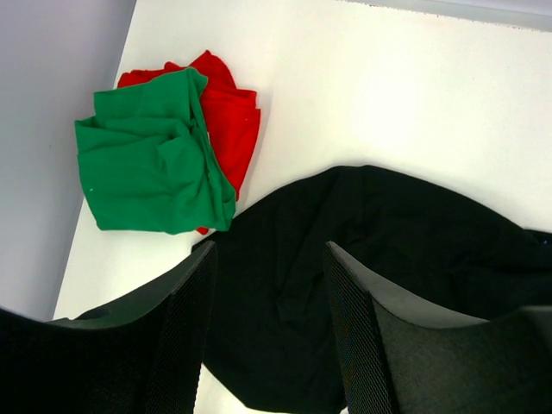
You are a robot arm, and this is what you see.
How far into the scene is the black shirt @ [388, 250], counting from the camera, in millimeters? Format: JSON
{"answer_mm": 460}
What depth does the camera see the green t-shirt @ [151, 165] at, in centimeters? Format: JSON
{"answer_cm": 46.2}
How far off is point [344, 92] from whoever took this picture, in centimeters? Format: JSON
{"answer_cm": 49.4}
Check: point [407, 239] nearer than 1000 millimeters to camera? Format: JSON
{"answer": true}
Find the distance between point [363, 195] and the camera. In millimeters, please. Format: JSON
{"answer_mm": 462}
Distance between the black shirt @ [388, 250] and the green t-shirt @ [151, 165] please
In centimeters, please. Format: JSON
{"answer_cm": 34.4}
